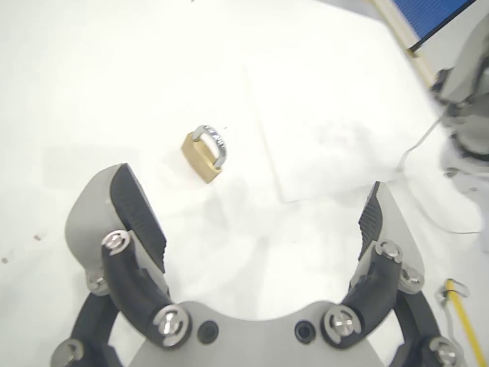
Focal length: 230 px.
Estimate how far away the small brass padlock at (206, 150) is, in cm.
20.6
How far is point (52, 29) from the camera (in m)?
0.20
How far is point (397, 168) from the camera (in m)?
0.41
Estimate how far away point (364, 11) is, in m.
2.41
